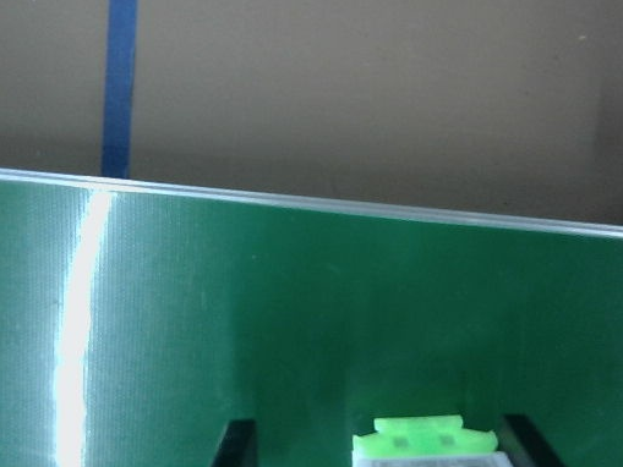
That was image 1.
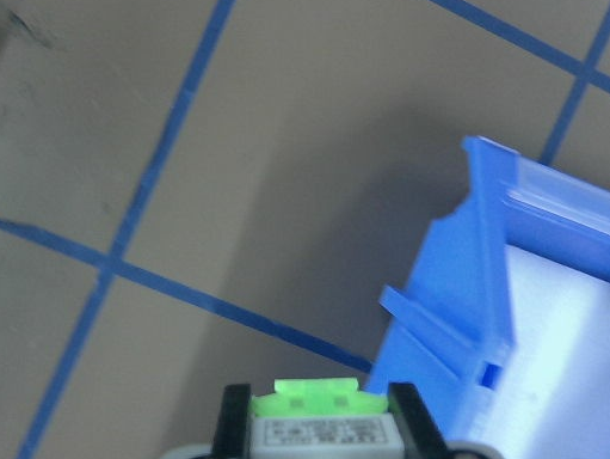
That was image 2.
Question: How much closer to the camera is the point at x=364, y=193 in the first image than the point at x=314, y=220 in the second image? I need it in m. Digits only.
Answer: 0.144

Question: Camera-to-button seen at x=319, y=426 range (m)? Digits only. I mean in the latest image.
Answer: 0.135

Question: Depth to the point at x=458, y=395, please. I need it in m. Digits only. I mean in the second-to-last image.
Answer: 0.155

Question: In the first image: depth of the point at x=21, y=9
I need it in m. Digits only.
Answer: 0.208

